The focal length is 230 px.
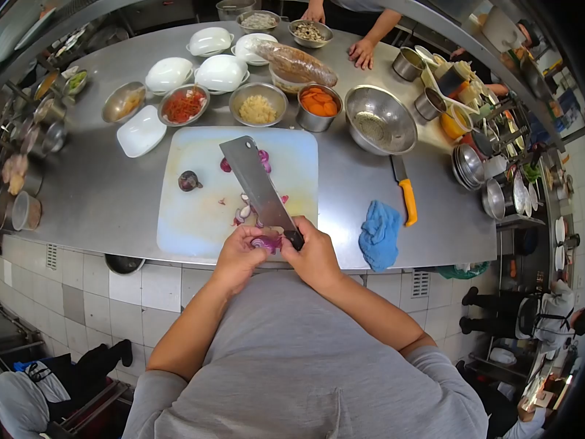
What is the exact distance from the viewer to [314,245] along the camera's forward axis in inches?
13.99

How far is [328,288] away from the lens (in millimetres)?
352

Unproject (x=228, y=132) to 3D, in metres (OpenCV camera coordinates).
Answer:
(-0.167, -0.235, 0.556)

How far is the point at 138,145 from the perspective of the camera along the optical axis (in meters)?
0.496

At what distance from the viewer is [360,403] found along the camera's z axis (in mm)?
165

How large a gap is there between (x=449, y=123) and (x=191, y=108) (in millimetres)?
955

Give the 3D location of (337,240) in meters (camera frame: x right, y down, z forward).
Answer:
(0.118, 0.054, 0.580)

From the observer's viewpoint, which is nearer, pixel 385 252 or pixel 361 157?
pixel 385 252

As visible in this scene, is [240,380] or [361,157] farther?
[361,157]

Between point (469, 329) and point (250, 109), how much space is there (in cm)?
265.9

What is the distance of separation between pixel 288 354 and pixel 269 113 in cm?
57.9

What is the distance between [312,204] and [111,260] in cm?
153.1

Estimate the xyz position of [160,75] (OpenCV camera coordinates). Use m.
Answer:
(-0.415, -0.477, 0.532)

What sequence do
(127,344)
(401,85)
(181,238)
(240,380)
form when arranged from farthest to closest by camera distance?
(127,344) → (401,85) → (181,238) → (240,380)

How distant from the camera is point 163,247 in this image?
0.478 metres

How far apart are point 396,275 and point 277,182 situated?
1.402 meters

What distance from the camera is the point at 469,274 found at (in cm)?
107.6

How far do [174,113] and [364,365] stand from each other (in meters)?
0.722

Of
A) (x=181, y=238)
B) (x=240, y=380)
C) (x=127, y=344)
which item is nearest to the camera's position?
(x=240, y=380)

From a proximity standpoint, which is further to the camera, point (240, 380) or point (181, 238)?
point (181, 238)

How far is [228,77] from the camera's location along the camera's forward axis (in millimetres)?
547

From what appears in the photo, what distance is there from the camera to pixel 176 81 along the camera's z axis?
1.769ft

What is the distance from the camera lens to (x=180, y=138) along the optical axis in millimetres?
529
